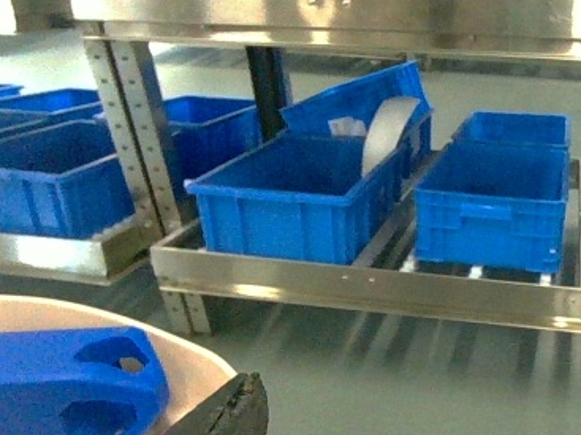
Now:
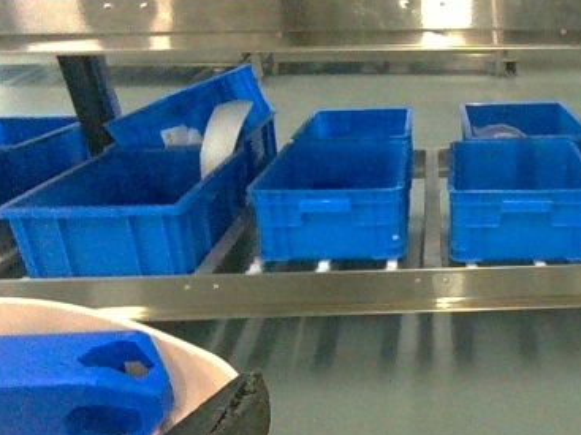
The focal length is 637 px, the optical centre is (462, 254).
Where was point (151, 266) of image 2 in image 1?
[314, 253]
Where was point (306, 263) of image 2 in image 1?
[459, 267]
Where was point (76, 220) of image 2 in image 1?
[253, 202]
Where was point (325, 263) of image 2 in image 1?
[477, 269]
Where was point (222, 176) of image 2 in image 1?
[384, 170]
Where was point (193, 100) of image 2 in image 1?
[363, 93]
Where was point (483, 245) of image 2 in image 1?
out of view
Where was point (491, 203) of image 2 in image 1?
out of view
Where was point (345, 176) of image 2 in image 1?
[500, 181]
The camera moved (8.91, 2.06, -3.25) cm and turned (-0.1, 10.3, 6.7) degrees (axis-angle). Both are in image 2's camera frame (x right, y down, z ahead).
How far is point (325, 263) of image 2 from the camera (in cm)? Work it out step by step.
Same point in image 1: (477, 269)
Lens distortion: small
Without the rotation = (477, 269) rotated by (0.1, -10.3, -6.7) degrees = (364, 273)
Parallax in x = 364 - 325 = 39 px
Pixels from centre = 364 - 462 = -98 px
Depth = (focal length * move right - pixels from centre * move ahead) / parallax = (637 * 8.91 - (-98) * (-3.25)) / 39 = (5675.67 - 318.5) / 39 = 5357.17 / 39 = 137.4 cm
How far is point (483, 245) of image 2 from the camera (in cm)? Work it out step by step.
Same point in image 1: out of view, so can't triangulate
Depth by eye ≈ 134.7 cm
